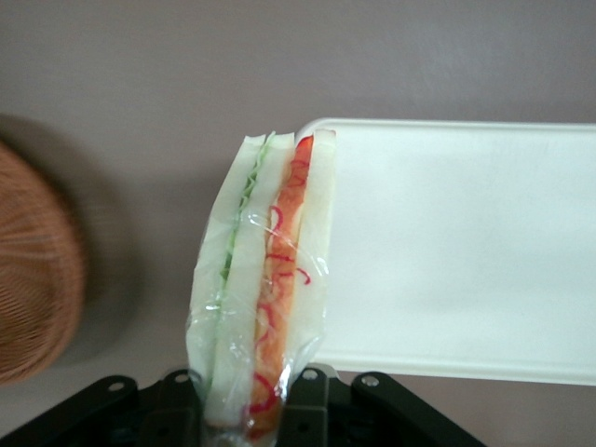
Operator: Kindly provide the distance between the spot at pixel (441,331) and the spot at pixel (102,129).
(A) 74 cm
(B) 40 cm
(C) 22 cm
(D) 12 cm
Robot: (B)
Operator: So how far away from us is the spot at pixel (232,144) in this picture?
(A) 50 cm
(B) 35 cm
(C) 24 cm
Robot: (B)
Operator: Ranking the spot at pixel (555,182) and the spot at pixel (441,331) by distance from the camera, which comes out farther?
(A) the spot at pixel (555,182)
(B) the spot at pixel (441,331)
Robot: (B)
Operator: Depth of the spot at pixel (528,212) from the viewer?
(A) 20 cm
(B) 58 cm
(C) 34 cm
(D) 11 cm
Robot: (C)
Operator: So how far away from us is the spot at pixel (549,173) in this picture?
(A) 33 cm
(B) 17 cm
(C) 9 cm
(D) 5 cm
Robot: (A)
